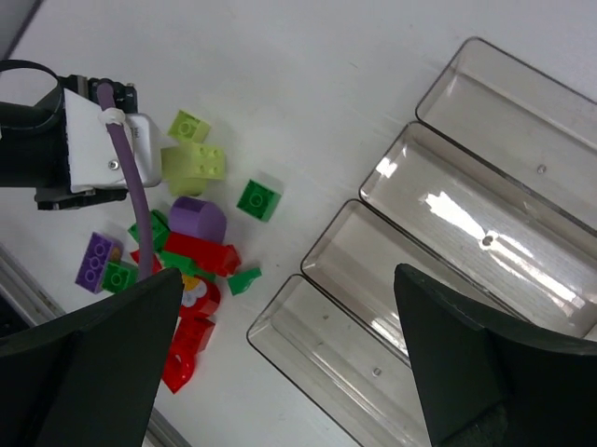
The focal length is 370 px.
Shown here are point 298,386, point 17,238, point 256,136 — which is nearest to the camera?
point 298,386

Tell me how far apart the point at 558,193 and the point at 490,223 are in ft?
0.200

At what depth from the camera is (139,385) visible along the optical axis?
0.110 metres

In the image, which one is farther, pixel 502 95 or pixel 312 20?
pixel 312 20

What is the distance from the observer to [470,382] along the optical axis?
0.083 m

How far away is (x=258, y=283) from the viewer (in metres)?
0.383

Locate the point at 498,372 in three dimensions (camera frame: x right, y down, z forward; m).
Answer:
(0.039, 0.028, 0.071)

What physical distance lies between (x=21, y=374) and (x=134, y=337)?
43 millimetres

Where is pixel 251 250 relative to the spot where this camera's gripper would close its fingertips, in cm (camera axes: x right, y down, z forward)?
(-4.6, 0.6, 23.7)

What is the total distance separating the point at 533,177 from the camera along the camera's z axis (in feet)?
1.055

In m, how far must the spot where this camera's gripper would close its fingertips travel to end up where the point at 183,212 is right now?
0.217

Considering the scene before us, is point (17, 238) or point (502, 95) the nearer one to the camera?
point (502, 95)

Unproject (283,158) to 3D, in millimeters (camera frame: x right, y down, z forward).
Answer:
(-18, -69, 381)

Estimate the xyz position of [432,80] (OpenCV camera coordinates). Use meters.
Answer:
(0.125, -0.138, 0.346)

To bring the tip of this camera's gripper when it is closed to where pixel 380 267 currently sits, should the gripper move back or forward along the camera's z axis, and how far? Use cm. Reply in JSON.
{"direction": "forward", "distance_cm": 20.4}

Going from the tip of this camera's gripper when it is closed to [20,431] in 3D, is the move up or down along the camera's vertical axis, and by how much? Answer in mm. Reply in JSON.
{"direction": "down", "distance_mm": 18}

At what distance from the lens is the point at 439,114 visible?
0.343 meters

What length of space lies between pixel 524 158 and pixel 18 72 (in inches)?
23.85

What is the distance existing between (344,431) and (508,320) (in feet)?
1.058

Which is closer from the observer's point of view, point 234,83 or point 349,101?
point 349,101

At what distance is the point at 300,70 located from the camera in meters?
0.379

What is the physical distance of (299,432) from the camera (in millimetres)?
367

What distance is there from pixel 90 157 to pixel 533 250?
350 mm

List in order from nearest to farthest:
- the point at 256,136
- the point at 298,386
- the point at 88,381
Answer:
the point at 88,381
the point at 298,386
the point at 256,136

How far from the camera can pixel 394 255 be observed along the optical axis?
13.77 inches

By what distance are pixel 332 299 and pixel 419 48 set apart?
0.256 m

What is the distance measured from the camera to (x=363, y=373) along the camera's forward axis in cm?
35.3
